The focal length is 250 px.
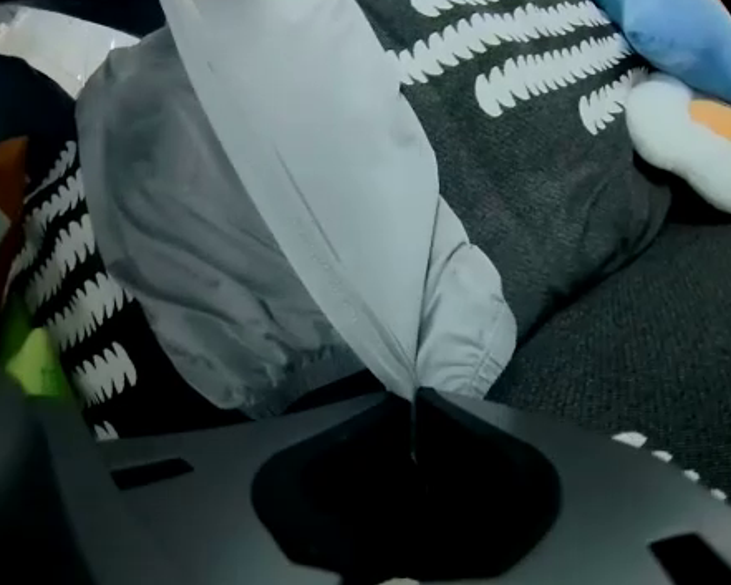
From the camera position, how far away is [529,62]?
159 mm

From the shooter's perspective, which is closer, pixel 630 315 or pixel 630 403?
pixel 630 403

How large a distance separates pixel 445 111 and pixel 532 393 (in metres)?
0.242

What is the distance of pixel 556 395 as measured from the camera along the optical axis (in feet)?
0.416

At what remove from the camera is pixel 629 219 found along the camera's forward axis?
16.3 centimetres

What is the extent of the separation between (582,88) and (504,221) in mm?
200

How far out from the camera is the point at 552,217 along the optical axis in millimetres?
183

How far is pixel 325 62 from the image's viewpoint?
16.0cm

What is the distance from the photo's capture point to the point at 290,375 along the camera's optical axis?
195 millimetres

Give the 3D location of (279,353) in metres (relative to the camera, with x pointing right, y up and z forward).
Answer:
(-0.066, -0.047, 0.191)

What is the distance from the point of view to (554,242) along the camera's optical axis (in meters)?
0.184

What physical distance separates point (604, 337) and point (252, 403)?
27.2 centimetres

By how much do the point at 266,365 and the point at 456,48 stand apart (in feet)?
1.090

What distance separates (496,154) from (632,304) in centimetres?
17.7

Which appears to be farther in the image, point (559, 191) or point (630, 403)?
point (559, 191)

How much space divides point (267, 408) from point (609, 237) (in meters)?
0.353

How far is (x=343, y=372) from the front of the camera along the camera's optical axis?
197 mm

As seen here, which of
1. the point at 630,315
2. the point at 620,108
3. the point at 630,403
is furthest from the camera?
the point at 620,108

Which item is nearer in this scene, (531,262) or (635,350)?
(635,350)

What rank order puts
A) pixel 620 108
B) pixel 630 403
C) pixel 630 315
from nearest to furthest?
pixel 630 403
pixel 630 315
pixel 620 108

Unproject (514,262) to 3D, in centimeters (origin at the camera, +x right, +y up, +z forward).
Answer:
(12.7, 2.5, 18.8)

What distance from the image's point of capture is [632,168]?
0.514ft

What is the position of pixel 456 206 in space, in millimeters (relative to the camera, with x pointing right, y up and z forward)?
(74, 72, 190)
